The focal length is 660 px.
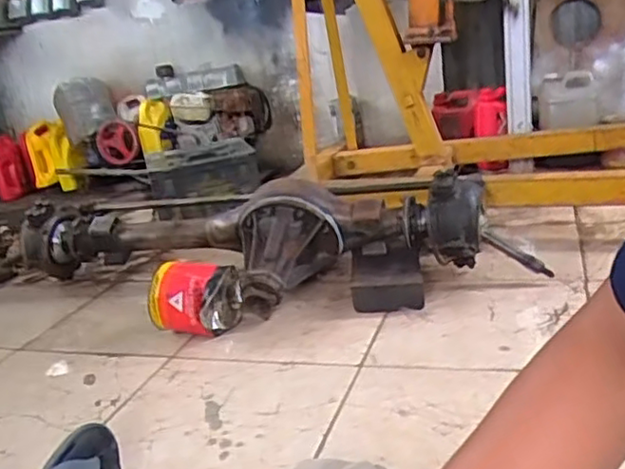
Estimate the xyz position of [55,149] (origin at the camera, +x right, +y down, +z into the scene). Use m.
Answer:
(-1.040, -0.344, 2.665)

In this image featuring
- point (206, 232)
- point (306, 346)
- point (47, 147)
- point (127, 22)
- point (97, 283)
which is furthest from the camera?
point (47, 147)

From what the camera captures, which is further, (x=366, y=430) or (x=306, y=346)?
(x=306, y=346)

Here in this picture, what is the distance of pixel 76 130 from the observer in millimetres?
2565

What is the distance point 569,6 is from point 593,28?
4.62 inches

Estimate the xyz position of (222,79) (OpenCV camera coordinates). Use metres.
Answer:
(-0.359, -0.621, 2.636)

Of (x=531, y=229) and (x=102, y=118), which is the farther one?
(x=102, y=118)

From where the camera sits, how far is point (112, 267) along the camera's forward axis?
1.87m

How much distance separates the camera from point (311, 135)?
2081 millimetres

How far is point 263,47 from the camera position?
2.60 metres

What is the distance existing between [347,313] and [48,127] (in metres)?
1.76

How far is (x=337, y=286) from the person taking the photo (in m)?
1.60

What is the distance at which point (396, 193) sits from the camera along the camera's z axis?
5.440ft

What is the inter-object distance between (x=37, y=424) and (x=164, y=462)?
296 mm

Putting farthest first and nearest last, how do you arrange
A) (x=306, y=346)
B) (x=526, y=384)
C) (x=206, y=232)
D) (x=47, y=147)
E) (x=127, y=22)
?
(x=47, y=147)
(x=127, y=22)
(x=206, y=232)
(x=306, y=346)
(x=526, y=384)

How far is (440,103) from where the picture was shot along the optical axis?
246.3 centimetres

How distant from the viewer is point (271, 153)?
278.7 cm

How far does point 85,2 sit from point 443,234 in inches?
63.16

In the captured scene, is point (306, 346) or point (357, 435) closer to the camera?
point (357, 435)

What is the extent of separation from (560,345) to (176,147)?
234.3 cm

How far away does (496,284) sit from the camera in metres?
1.49

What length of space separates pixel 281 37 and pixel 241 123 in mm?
371

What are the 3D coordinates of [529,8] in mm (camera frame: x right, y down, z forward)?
(690, -721, 2095)
